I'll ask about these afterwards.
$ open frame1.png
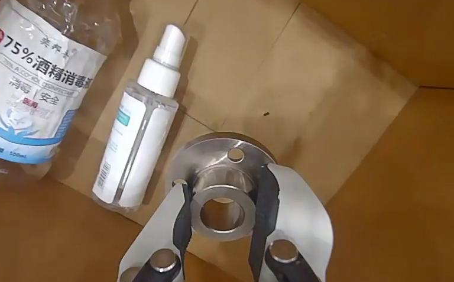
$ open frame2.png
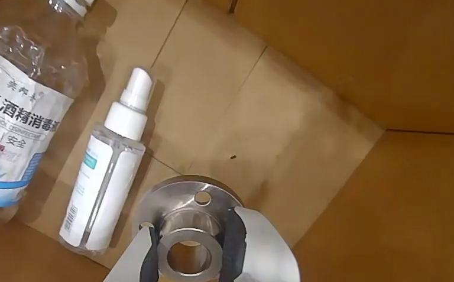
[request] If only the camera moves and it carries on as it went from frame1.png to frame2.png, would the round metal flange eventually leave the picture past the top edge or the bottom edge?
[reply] the bottom edge
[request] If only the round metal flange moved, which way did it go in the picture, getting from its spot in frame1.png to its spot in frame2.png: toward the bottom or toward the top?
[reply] toward the bottom
